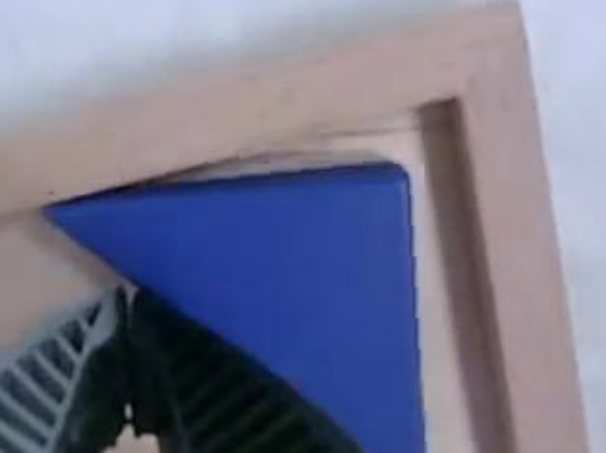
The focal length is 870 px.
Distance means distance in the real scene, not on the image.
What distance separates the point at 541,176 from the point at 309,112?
3.1 cm

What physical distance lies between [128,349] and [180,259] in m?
0.016

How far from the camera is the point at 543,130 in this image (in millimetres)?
123

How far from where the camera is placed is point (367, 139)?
11.8 centimetres

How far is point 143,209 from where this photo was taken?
11.2cm

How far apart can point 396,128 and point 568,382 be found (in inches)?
1.70

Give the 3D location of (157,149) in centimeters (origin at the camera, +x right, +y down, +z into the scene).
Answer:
(-1.9, -1.0, 11.4)

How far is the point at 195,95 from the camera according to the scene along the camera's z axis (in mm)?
112

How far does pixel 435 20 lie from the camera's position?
0.109 meters

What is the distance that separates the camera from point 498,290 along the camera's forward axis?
0.125 meters

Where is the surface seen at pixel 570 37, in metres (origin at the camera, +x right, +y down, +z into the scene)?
(0.035, -0.025, 0.119)

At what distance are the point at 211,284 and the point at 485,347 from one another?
0.041 metres

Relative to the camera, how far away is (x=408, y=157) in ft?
0.392

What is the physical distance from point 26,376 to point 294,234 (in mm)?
38

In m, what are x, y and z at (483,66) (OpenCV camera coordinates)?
(0.022, -0.020, 0.113)

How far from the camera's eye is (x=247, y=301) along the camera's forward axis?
0.117 metres

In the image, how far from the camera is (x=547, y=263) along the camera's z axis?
4.85 inches

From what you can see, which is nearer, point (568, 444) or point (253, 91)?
point (253, 91)

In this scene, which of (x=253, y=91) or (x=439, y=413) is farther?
(x=439, y=413)

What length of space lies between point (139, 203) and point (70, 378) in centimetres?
2.4
